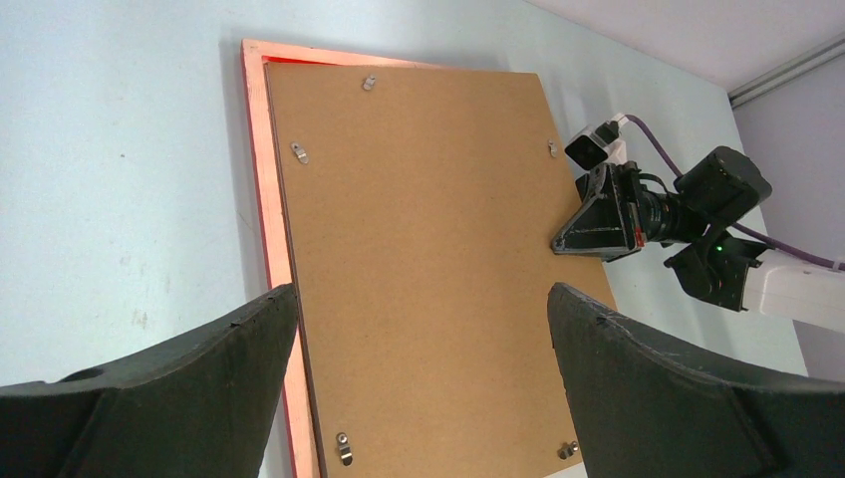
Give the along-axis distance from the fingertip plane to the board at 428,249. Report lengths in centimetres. 16.5
